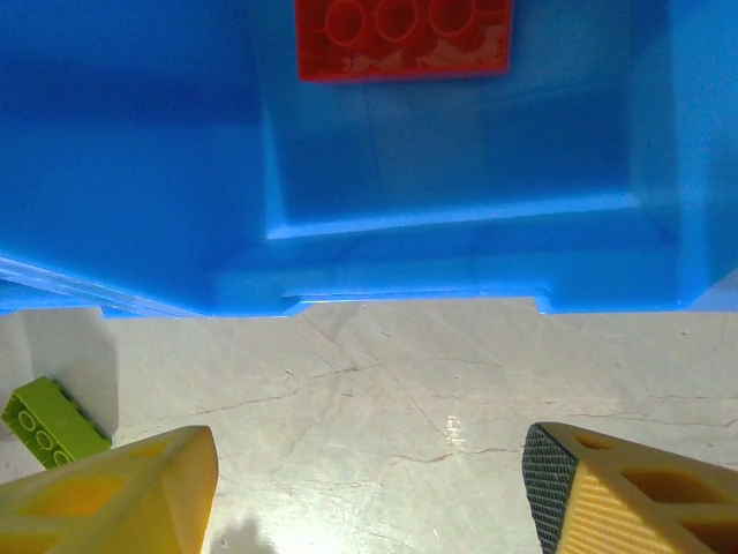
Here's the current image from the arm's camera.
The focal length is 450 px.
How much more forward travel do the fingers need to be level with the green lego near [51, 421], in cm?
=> 13.1 cm
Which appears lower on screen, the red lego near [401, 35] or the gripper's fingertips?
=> the gripper's fingertips
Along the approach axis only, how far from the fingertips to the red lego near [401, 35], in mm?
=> 91 mm
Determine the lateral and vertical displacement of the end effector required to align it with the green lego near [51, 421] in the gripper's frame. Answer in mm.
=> left 186 mm; down 120 mm
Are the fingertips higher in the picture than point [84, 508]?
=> yes
